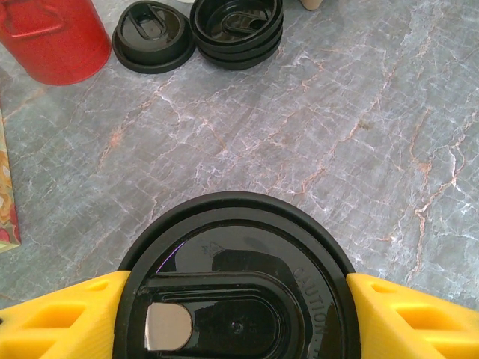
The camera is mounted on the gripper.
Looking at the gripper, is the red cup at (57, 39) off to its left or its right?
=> Going by the photo, left.
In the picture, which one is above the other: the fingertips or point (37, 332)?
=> In the picture, the fingertips are above point (37, 332).
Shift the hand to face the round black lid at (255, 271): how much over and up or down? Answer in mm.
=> Slide 5 mm right and 5 mm up.
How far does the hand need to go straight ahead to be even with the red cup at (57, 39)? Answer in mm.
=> Around 207 mm to go.
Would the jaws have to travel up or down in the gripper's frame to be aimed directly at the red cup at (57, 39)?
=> Move the gripper up.
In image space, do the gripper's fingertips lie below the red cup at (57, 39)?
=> Yes.
